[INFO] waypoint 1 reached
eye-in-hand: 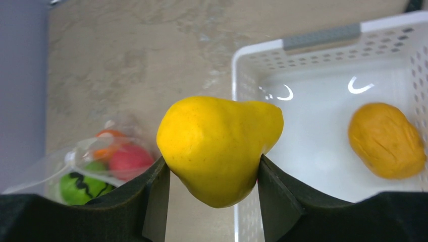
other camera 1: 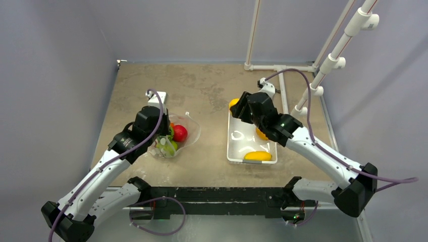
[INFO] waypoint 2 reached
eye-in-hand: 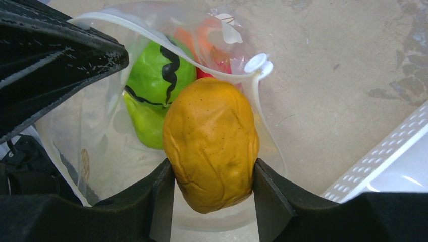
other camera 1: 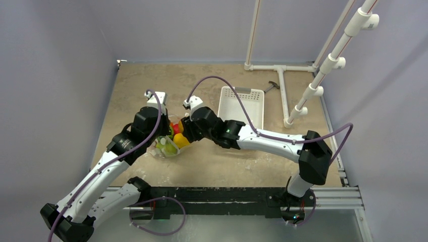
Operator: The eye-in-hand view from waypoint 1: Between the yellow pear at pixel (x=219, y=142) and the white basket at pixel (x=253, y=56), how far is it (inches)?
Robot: 7.9
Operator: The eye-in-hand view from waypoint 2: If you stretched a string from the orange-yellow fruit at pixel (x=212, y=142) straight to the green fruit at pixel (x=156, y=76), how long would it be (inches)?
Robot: 4.5
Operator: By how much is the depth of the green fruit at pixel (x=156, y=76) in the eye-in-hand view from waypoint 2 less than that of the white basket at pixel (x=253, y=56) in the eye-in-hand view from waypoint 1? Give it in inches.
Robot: 3.1
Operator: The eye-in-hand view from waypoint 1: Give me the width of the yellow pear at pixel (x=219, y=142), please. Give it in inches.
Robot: 2.5
